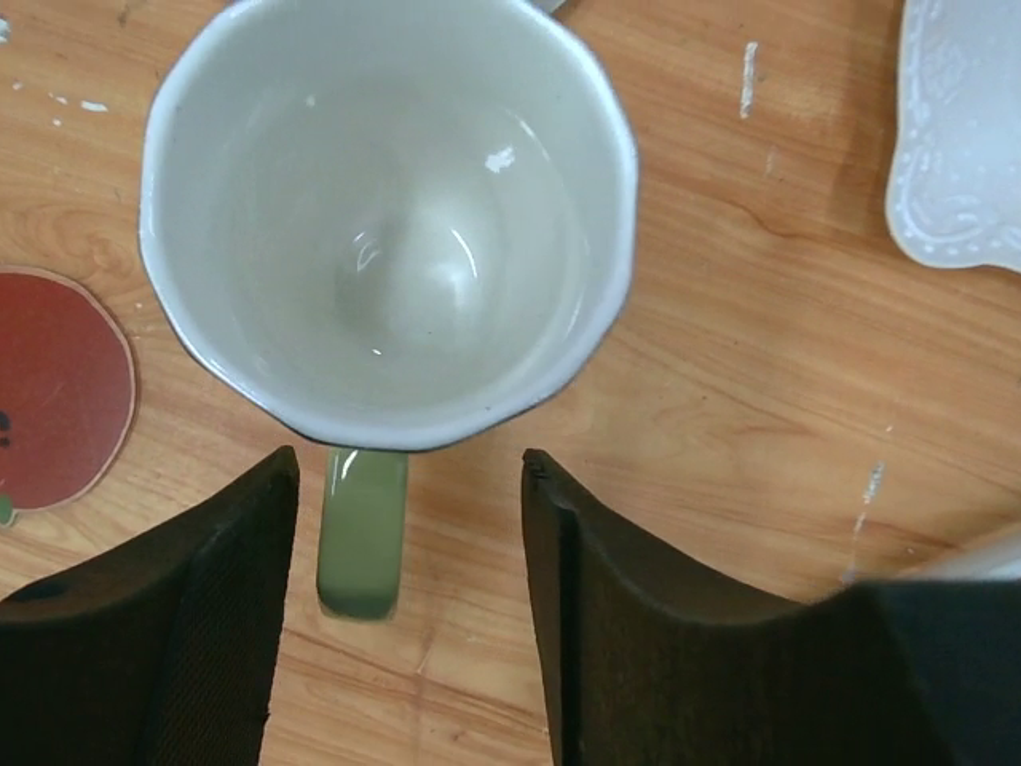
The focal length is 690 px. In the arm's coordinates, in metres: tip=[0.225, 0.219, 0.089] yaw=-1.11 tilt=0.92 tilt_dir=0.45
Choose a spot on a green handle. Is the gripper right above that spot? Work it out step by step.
Green handle: pixel (361, 551)
Where the gripper would land: (413, 468)
Gap right in the picture ≈ -0.009 m
Gap up in the picture ≈ -0.013 m
Picture right, in the arm's axes = (cos(yaw), sin(yaw)) = (cos(-1.11), sin(-1.11)) = (0.445, -0.896)
Picture up, in the arm's axes = (-sin(yaw), cos(yaw)) = (0.896, 0.445)
Move = gap right × picture right + gap up × picture up = -0.009 × (0.445, -0.896) + (-0.013) × (0.896, 0.445) = (-0.016, 0.002) m
New position = tip + move = (0.225, 0.219) + (-0.016, 0.002) = (0.209, 0.221) m
Length of the move = √((-0.016)² + 0.002²) = 0.016 m
Lined up (within 0.02 m)? 0.016 < 0.02, so yes
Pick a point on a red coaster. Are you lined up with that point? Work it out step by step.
Red coaster: pixel (2, 391)
Where the gripper would land: (413, 468)
Gap right in the picture ≈ -0.138 m
Gap up in the picture ≈ 0.019 m
Picture right, in the arm's axes = (cos(yaw), sin(yaw)) = (cos(-1.11), sin(-1.11)) = (0.445, -0.896)
Picture up, in the arm's axes = (-sin(yaw), cos(yaw)) = (0.896, 0.445)
Move = gap right × picture right + gap up × picture up = -0.138 × (0.445, -0.896) + 0.019 × (0.896, 0.445) = (-0.044, 0.132) m
New position = tip + move = (0.225, 0.219) + (-0.044, 0.132) = (0.181, 0.351) m
Length of the move = √((-0.044)² + 0.132²) = 0.139 m
Lined up (within 0.02 m)? 0.139 ≥ 0.02, so no
